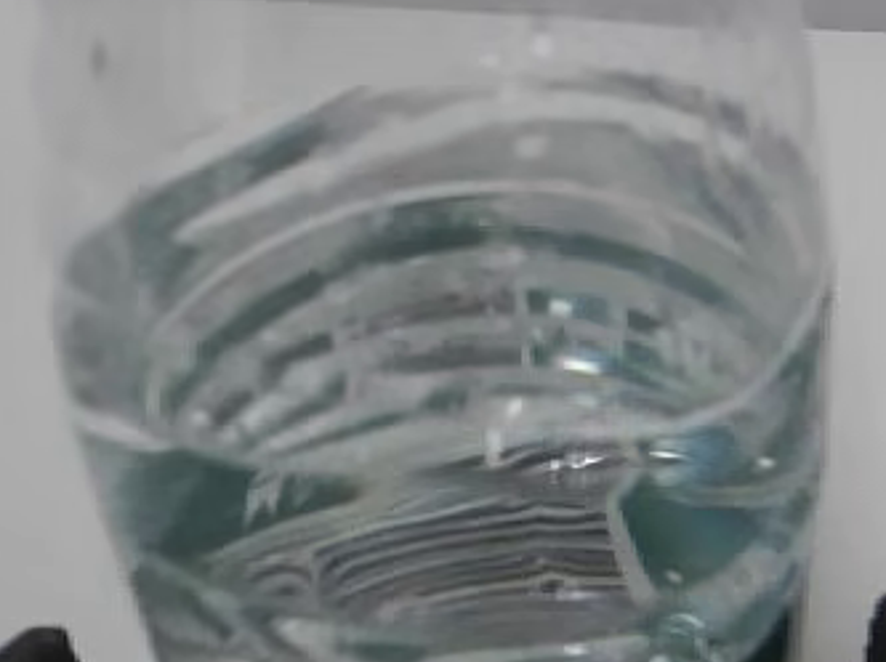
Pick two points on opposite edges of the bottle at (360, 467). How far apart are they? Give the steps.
True span ≈ 13.6 cm
Edge pixels: (91, 467), (820, 467)
Apparent span = 820 − 91 = 729 px
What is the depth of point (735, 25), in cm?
38.0
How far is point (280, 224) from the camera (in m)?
0.312
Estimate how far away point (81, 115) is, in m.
0.369
